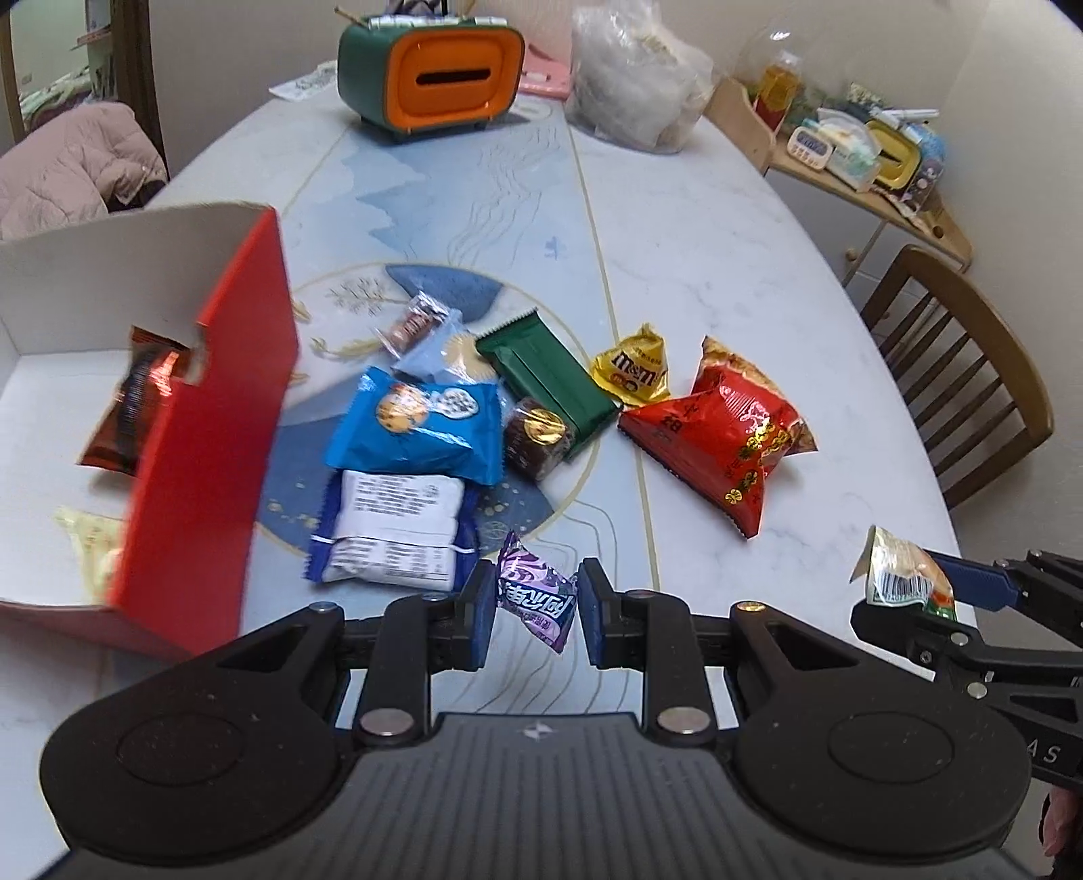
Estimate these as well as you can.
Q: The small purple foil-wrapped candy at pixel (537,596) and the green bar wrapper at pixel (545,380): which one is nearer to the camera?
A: the small purple foil-wrapped candy
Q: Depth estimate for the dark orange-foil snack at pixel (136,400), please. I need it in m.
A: roughly 0.202 m
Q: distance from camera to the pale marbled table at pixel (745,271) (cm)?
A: roughly 46.2 cm
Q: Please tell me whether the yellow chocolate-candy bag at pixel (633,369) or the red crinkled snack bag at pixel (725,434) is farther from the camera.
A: the yellow chocolate-candy bag
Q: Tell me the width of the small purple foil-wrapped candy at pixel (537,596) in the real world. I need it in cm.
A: roughly 1.7 cm
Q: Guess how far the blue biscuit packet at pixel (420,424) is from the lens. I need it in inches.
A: roughly 9.8 in
